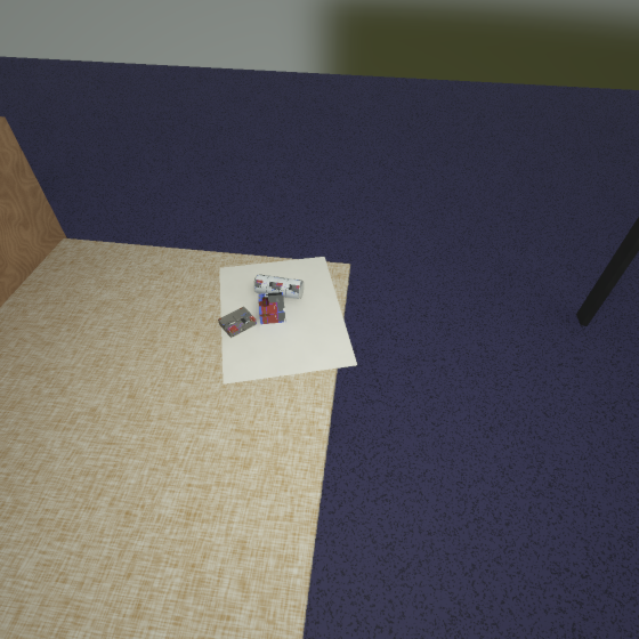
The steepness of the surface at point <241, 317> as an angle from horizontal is 1°.
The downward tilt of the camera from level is 47°.
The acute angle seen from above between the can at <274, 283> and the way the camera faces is 79°.
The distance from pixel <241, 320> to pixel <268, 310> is 7.5 cm.
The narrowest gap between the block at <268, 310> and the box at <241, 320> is 1.0 cm.
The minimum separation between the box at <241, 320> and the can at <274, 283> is 6.4 cm.
